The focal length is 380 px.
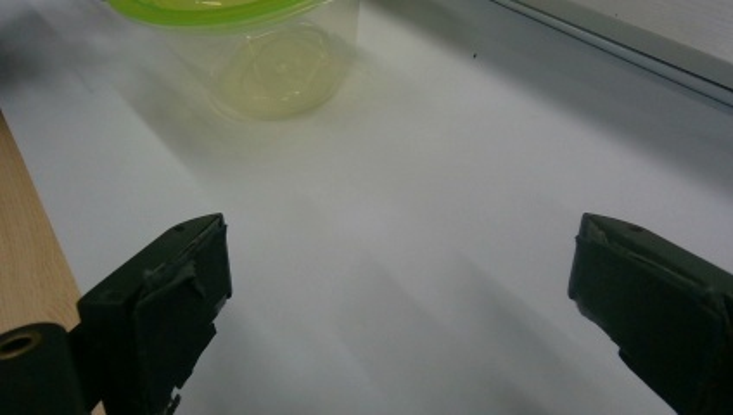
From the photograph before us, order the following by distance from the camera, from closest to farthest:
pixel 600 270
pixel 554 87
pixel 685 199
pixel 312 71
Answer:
pixel 600 270, pixel 685 199, pixel 554 87, pixel 312 71

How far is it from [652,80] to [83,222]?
10.21 inches

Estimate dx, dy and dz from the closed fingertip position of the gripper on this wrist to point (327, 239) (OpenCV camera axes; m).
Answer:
(-0.024, 0.006, 0.034)

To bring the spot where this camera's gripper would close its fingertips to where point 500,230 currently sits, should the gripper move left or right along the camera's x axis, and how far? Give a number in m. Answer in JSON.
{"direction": "right", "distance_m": 0.041}

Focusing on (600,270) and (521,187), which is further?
(521,187)

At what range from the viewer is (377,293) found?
0.133m

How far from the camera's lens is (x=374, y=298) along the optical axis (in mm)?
133

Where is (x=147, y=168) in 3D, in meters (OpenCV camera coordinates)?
(-0.102, -0.018, 0.175)

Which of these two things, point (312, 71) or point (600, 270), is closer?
point (600, 270)

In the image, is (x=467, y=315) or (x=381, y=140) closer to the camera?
(x=467, y=315)

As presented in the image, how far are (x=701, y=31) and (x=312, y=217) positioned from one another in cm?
17.9

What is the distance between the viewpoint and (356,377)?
0.120m

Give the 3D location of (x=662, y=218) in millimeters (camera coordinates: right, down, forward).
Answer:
(107, 4, 135)

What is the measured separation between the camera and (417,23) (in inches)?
8.07

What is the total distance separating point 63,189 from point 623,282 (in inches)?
8.61

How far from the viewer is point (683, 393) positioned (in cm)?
6.5

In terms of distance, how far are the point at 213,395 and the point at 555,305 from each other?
0.117m

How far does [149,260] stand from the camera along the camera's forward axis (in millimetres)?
69

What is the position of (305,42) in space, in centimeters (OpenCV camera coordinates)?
(-3.4, -9.1, 20.8)

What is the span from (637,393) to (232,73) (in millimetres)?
218

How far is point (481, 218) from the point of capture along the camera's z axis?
5.63 inches

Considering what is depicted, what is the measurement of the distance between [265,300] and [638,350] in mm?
111

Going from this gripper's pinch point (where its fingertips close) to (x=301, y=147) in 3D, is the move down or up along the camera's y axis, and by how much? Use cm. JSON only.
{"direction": "up", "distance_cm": 3.3}

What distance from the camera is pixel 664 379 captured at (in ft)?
0.224

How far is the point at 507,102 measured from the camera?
170 mm

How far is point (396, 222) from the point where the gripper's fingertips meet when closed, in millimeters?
34

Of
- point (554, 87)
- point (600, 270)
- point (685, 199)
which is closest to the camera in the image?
point (600, 270)
